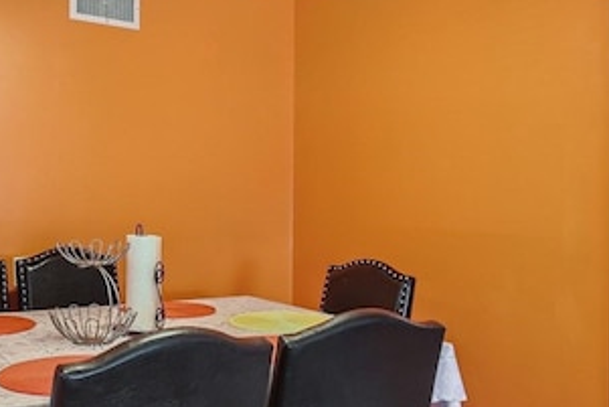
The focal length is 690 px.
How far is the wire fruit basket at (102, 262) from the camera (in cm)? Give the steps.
Edges: (94, 243), (94, 347)
Actual size ≈ 31.1 cm
Size in pixels = 347 - 243 = 104 px
Distance from the camera = focal length · actual size / size in pixels = 690 · 31.1 / 104 = 206.3 cm
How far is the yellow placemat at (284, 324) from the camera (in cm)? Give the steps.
Edges: (228, 322), (328, 317)
Actual size ≈ 33.4 cm
Size in pixels = √((328 - 228)² + (322 - 317)²) = 100 px
Distance from the camera = focal length · actual size / size in pixels = 690 · 33.4 / 100 = 230.5 cm
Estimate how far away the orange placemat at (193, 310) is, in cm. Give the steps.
Edges: (163, 309), (216, 309)
Actual size ≈ 19.3 cm
Size in pixels = 216 - 163 = 53 px
Distance from the camera = focal length · actual size / size in pixels = 690 · 19.3 / 53 = 251.3 cm
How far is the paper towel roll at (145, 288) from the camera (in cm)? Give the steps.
Edges: (144, 232), (143, 333)
Actual size ≈ 29.6 cm
Size in pixels = √((144 - 143)² + (333 - 232)²) = 101 px
Distance from the camera = focal length · actual size / size in pixels = 690 · 29.6 / 101 = 202.2 cm
